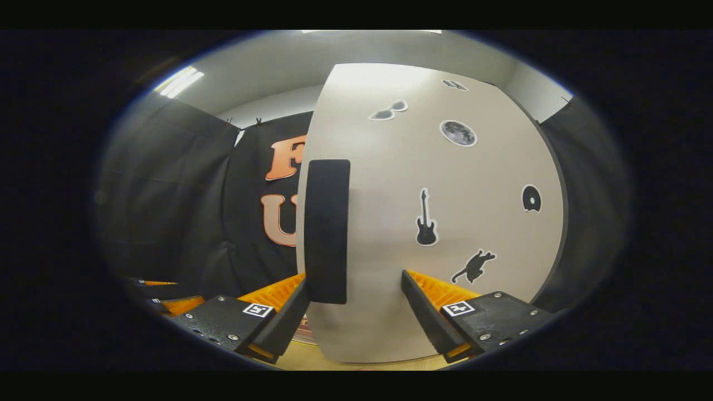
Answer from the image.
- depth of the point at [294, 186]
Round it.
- That's 32 inches.
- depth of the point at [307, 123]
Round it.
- That's 34 inches.
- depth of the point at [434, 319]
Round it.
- That's 3 inches.
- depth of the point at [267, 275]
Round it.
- That's 32 inches.
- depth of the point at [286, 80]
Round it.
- That's 43 inches.
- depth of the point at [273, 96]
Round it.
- That's 46 inches.
